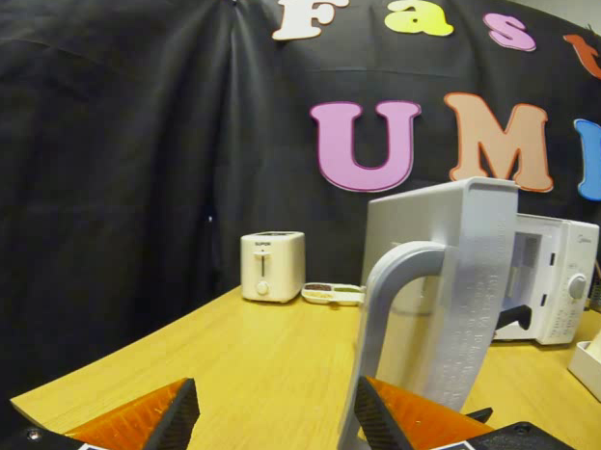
1. What's the 3D distance point (x=10, y=230) to point (x=422, y=118) in mm?
I get 979 mm.
2. What distance is point (x=10, y=230) from the camera at in mm?
Point (x=10, y=230) sits about 345 mm away.
3. I'd like to know the distance between point (x=71, y=362) and point (x=177, y=138). Give it in mm.
About 672 mm apart.
